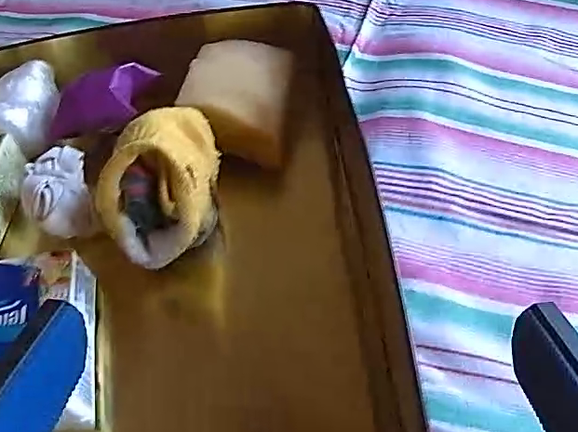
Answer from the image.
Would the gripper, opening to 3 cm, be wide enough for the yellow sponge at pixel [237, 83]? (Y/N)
N
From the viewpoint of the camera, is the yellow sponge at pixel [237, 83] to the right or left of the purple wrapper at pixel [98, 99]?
right
